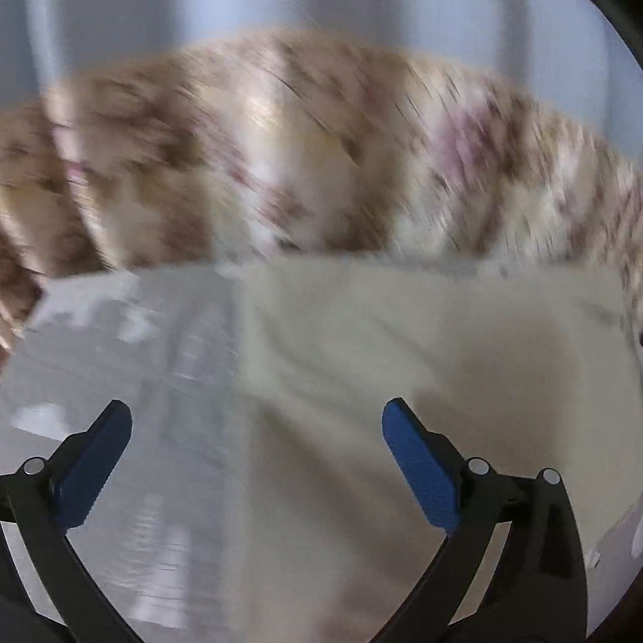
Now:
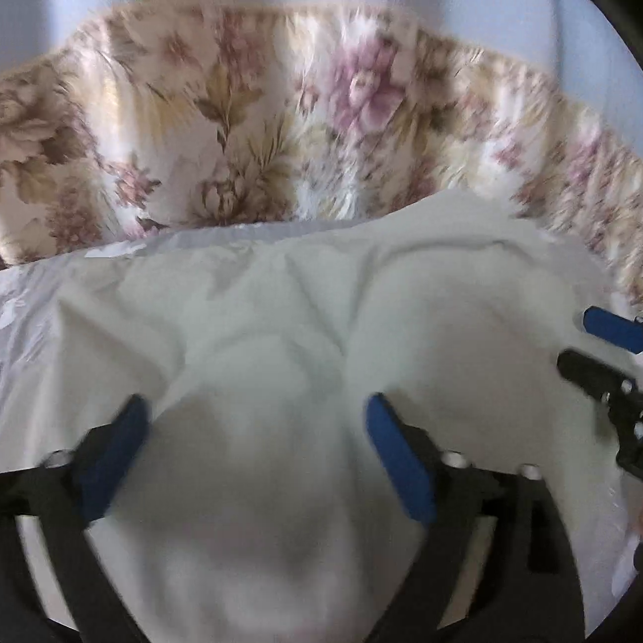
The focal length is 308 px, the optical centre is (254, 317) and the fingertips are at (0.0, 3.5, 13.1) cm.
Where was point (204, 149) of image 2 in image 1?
[339, 178]
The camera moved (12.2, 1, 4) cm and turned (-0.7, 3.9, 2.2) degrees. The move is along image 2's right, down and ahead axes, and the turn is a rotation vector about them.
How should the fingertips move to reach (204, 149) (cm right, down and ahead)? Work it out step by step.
Same point in image 1: (339, 178)
Lens distortion: too large to triangulate
Depth ~ 28.1 cm
Right of the camera ~ -5.2 cm
Down from the camera ~ -17.4 cm
From the fingertips = (right, down, depth) - fingertips = (-5.2, -17.4, 28.1) - (0.0, 3.5, 13.1) = (-5.2, -20.9, 15.0) cm
Would closing now pinch that exact spot? no
